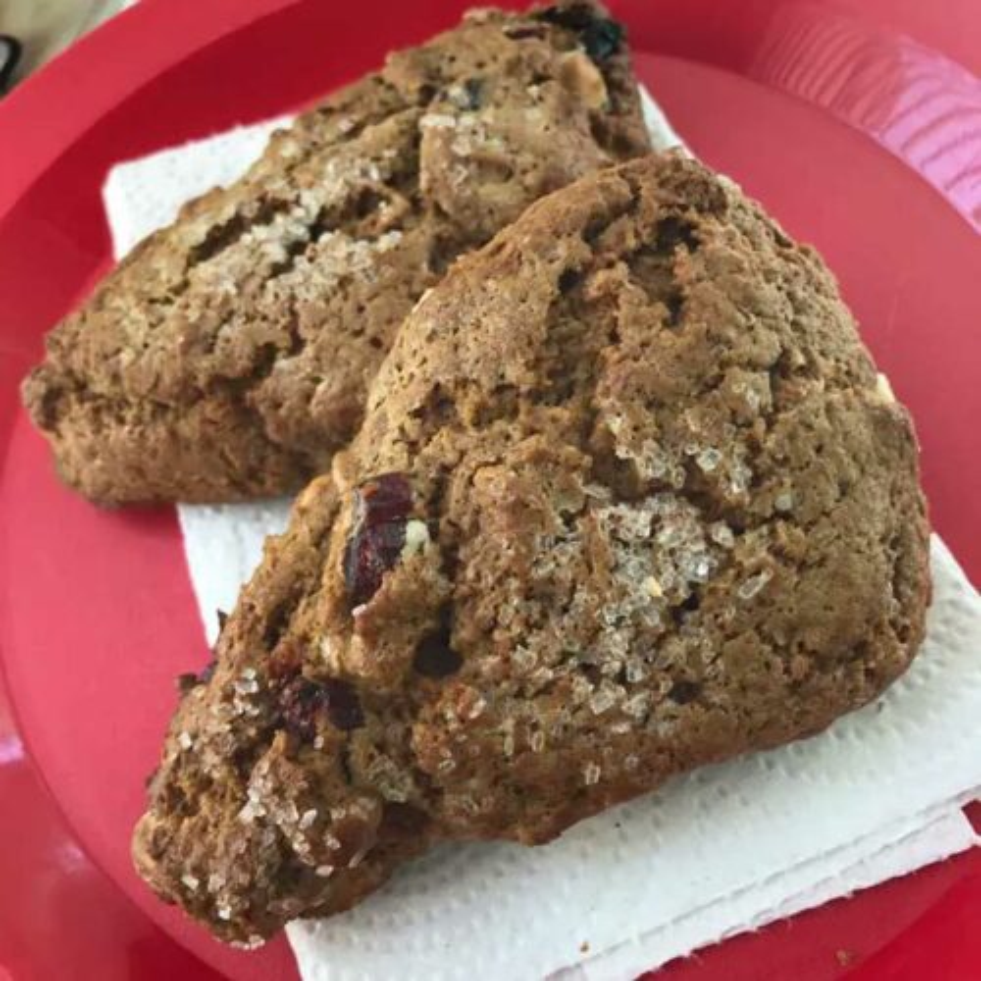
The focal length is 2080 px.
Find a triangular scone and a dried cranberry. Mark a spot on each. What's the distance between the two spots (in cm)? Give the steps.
Triangular scone: at (554, 556), depth ≈ 24.0 cm
Dried cranberry: at (375, 534), depth ≈ 24.1 cm
Difference across the image ≈ 2.1 cm
Depth difference = 24.1 - 24.0 = 0.1 cm
Total distance = √(difference across the image² + depth difference²) = √(2.1² + 0.1²) = 2.1 cm
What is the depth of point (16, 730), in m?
0.287
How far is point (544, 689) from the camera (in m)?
0.240
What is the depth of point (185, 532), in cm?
29.5
